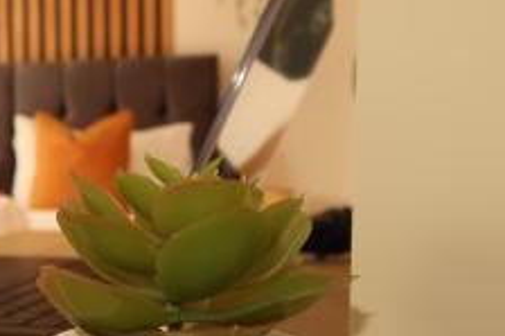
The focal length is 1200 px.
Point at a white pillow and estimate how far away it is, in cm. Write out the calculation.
Location: (140, 147)
Endpoints: (16, 158), (190, 143)
Size in pixels = √((190 - 16)² + (158 - 143)²) = 175 px
Actual size ≈ 59.1 cm
Distance from the camera = focal length × actual size / size in pixels = 1200 × 59.1 / 175 = 405.3 cm
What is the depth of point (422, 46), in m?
1.05
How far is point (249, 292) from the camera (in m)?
1.00
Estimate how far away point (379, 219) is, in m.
1.07
